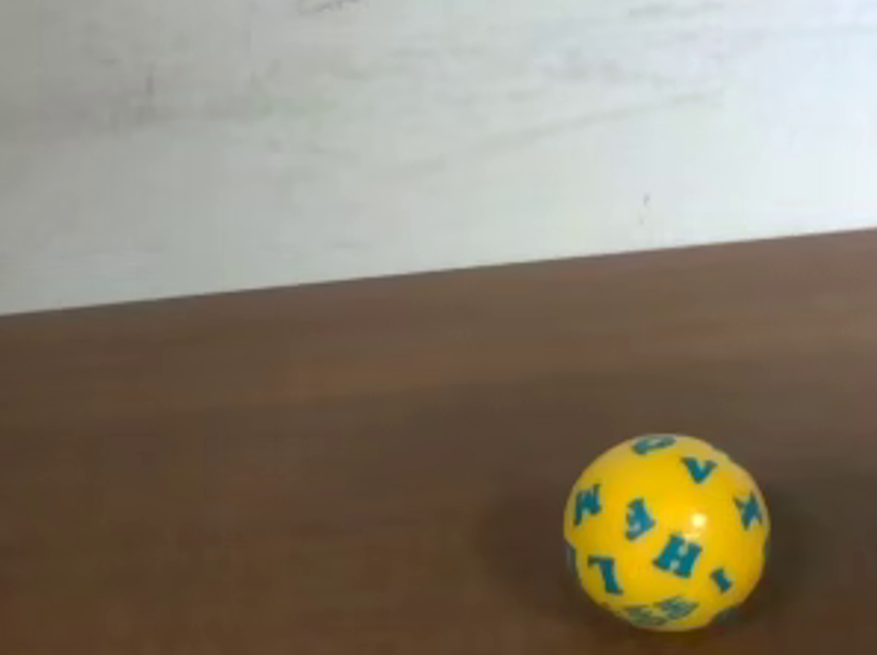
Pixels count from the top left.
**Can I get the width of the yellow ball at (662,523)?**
6.6 cm.

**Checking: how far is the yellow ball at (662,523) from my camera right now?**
31.4 cm.

